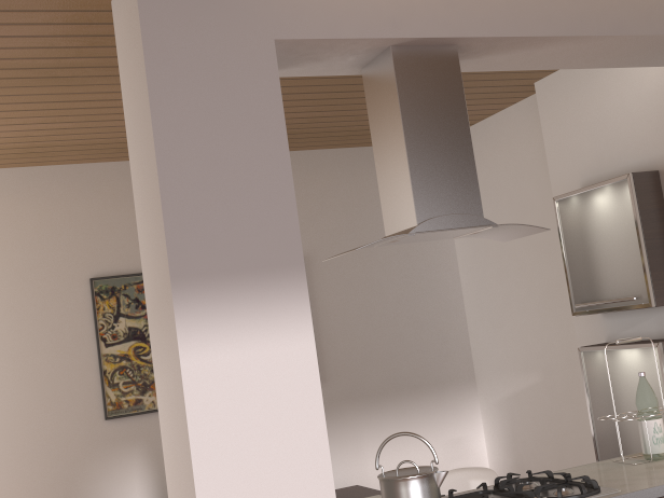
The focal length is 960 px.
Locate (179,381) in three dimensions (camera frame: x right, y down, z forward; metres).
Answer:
(-0.42, 0.37, 2.68)

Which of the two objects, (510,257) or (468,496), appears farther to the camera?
(510,257)

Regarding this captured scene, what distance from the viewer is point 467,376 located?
6.26 metres

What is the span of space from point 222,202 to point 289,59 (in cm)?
63

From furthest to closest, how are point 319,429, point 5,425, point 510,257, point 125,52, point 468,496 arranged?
point 510,257 → point 5,425 → point 468,496 → point 125,52 → point 319,429

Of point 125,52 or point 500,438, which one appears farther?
point 500,438

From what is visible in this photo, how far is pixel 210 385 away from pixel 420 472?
28.0 inches

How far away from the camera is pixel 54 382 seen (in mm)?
5337

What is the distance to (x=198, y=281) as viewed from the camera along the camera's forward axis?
2700 millimetres

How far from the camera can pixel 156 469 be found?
5475 mm

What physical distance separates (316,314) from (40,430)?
174 centimetres

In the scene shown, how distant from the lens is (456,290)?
20.7 feet

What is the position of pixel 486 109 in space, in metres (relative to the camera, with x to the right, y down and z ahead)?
(0.91, -0.82, 5.58)

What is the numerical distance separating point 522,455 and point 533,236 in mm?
1372

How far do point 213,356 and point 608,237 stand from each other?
2.36 metres

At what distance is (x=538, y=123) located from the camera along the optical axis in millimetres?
5334

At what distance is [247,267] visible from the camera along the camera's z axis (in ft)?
9.04

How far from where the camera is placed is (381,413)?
6007 mm

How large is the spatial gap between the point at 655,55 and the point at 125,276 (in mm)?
3191

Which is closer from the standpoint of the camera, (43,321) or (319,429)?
(319,429)

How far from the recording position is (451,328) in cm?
626

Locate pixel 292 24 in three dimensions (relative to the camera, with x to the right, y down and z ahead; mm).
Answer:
(-120, -688, 2907)

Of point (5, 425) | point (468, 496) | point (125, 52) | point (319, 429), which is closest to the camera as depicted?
point (319, 429)
